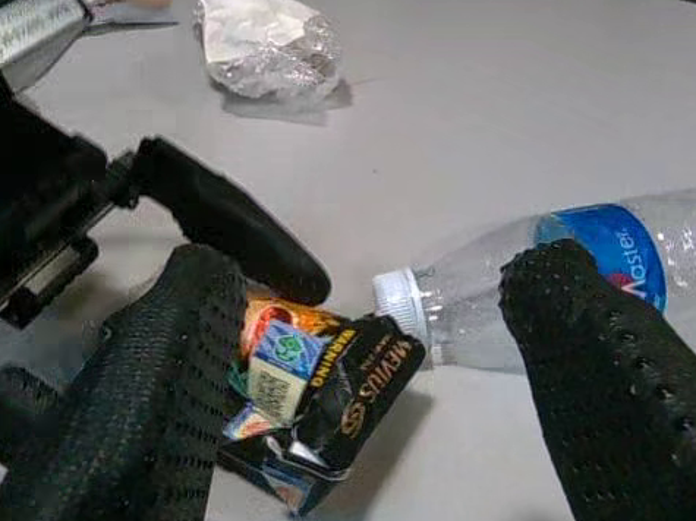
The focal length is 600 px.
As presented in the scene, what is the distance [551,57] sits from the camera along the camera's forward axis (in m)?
0.434

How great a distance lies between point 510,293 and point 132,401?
0.216 ft

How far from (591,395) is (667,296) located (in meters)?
0.153

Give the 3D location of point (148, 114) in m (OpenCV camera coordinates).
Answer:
(-0.127, -0.093, 0.371)

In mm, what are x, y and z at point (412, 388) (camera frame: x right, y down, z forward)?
(22, 43, 203)

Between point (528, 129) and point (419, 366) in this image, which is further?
point (528, 129)

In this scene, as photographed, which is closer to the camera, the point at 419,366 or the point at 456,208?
the point at 419,366

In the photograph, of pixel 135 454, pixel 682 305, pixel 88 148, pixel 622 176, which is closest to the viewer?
pixel 135 454

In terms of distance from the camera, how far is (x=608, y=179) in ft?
0.998

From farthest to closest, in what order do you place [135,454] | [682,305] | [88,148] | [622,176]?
[622,176], [682,305], [88,148], [135,454]

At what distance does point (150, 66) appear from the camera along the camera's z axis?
431 millimetres

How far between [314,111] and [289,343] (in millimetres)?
223

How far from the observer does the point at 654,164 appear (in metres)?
0.314

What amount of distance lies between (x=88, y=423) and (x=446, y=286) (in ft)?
0.503

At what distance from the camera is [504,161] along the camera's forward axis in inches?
12.57

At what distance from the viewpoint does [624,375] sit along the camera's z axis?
2.78 inches

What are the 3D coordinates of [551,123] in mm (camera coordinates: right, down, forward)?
(123, -83, 353)

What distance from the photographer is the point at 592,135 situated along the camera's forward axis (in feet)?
1.117

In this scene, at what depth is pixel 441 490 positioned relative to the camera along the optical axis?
6.91 inches

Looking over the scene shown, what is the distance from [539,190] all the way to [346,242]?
0.105 meters

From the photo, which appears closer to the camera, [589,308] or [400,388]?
[589,308]

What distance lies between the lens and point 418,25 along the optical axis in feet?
1.625

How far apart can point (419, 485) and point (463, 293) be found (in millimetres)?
62
